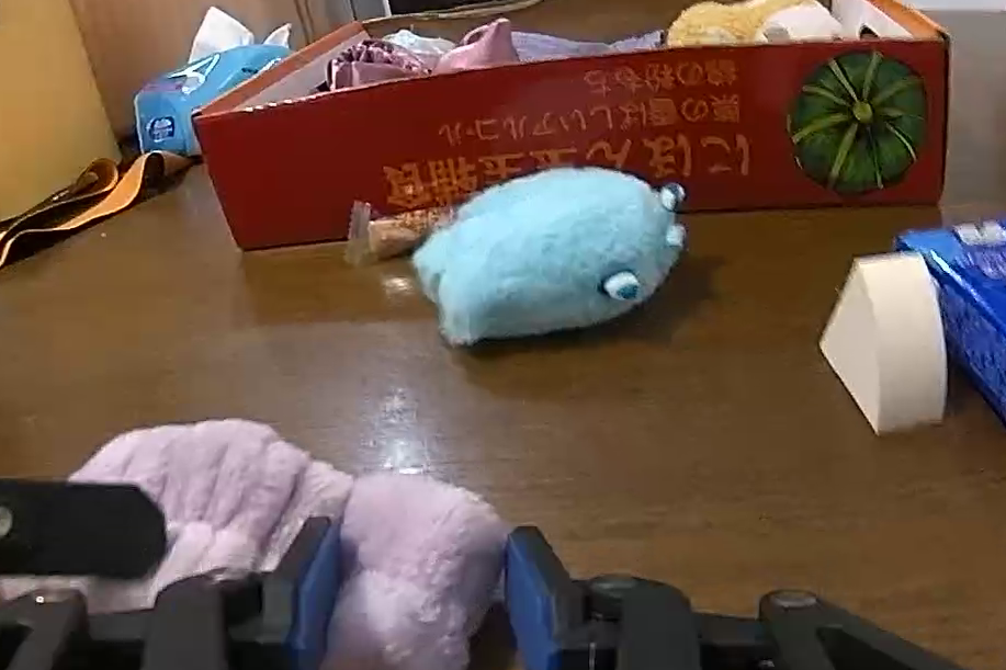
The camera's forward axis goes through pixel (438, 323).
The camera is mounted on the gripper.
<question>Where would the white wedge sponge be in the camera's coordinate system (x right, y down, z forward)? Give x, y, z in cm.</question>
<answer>11.4, -0.3, 17.9</answer>
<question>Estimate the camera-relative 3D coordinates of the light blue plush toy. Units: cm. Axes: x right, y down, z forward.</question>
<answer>3.8, -3.1, 25.0</answer>
